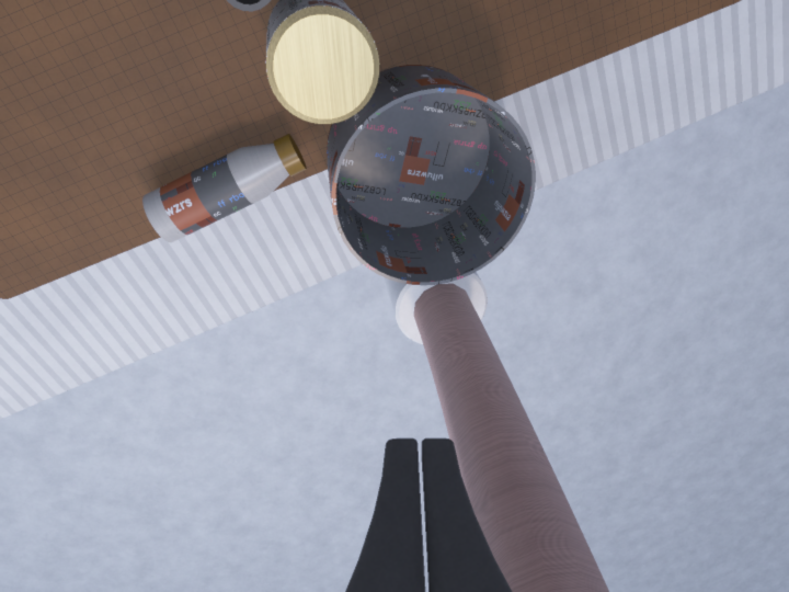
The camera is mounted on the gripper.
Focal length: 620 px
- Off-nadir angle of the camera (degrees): 33
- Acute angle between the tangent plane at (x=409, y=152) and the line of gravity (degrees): 90
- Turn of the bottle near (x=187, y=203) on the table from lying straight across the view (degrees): 23
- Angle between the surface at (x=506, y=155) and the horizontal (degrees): 88
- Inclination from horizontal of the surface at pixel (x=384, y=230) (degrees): 87
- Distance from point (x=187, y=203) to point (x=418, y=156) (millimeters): 189
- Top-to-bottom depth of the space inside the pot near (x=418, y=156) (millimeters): 92
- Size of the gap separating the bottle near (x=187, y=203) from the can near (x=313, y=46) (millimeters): 38
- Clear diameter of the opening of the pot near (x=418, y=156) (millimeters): 143
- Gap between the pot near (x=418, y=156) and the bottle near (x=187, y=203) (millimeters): 17
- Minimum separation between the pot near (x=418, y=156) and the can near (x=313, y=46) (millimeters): 13
